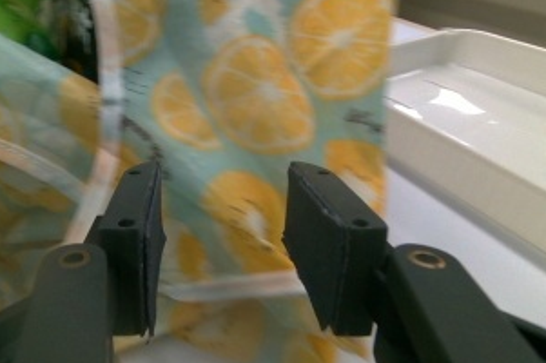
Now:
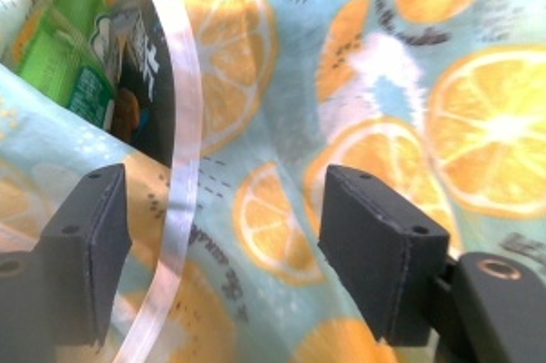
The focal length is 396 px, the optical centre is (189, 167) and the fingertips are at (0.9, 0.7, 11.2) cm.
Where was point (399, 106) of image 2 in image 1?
[264, 28]
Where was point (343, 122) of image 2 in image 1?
[224, 39]
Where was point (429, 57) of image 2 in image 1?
out of view
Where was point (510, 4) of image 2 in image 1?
out of view
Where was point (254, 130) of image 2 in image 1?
[159, 47]
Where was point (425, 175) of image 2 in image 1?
[284, 73]
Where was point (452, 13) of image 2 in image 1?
out of view
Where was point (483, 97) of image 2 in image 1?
[325, 20]
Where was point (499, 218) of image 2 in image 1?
[341, 100]
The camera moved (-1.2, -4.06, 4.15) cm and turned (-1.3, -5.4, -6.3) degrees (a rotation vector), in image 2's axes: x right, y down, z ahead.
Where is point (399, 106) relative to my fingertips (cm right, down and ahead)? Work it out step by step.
Match in image 1: (264, 28)
Lens distortion: small
With the camera's turn undone = (264, 28) rotated by (1.3, 5.4, 6.3) degrees = (320, 26)
Disparity in y = 26 - 106 = -80 px
Pixels from centre = 26 - 167 = -141 px
Depth = (focal length * move down - pixels from centre * move ahead) / disparity = (396 * (-4.06) - (-141) * 4.15) / (-80) = (-1607.76 - (-585.15)) / (-80) = -1022.61 / (-80) = 12.8 cm
Right of the camera = (x - centre x) * depth / focal length = (399 - 189) * 12.8 / 396 = 6.8 cm
Down from the camera = (y - centre y) * depth / focal length = (106 - 167) * 12.8 / 396 = -2.0 cm
Offset = (right, down, depth) - fingertips = (6.8, -2.0, 12.8) - (0.9, 0.7, 11.2) = (5.9, -2.7, 1.6) cm
Between the fingers? no
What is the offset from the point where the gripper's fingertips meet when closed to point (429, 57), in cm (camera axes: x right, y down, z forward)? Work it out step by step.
Match in image 1: out of view, so can't triangulate
Estimated depth ≈ 13.7 cm
Right of the camera = (x - centre x) * depth / focal length = (429 - 189) * 13.7 / 396 = 8.3 cm
Down from the camera = (y - centre y) * depth / focal length = (57 - 167) * 13.7 / 396 = -3.8 cm
Offset = (right, down, depth) - fingertips = (8.3, -3.8, 13.7) - (0.9, 0.7, 11.2) = (7.4, -4.5, 2.5) cm
Between the fingers? no
